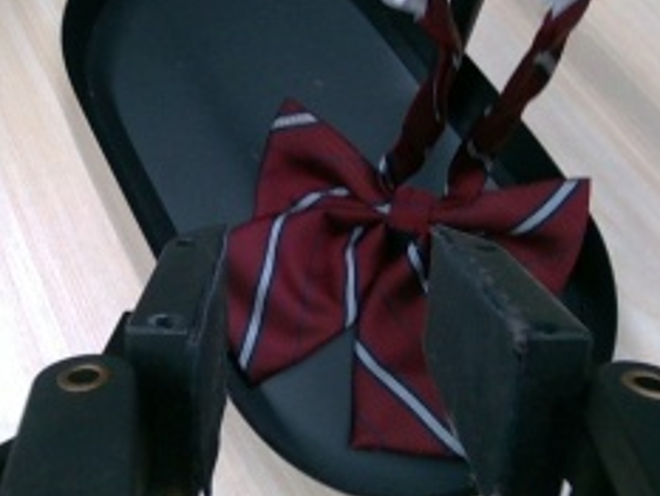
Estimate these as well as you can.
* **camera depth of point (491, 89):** 10.4 in
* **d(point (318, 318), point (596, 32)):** 7.9 in
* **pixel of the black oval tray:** (137, 46)
